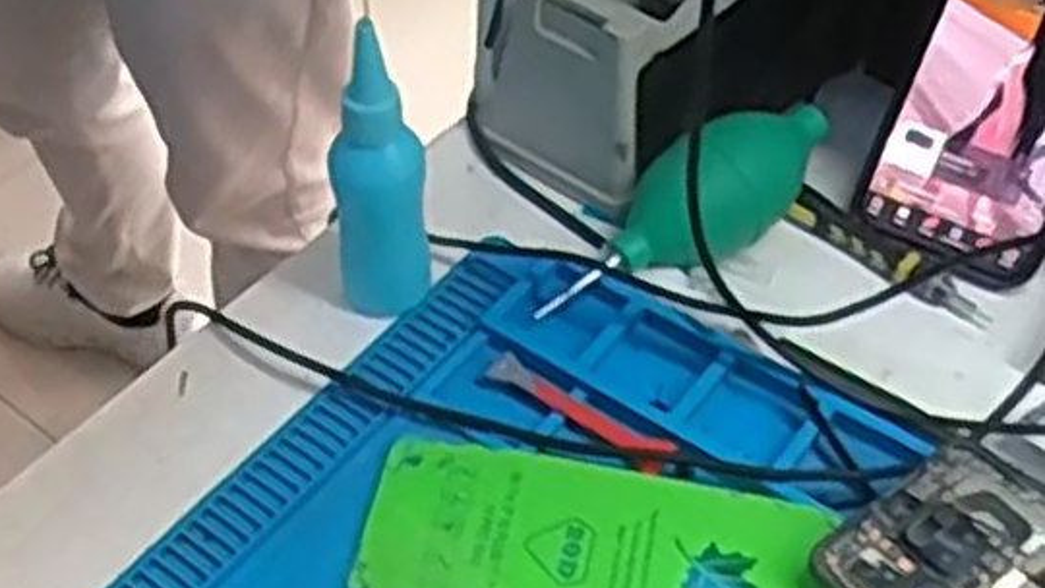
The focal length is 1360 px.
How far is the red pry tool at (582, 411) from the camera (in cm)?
49.2
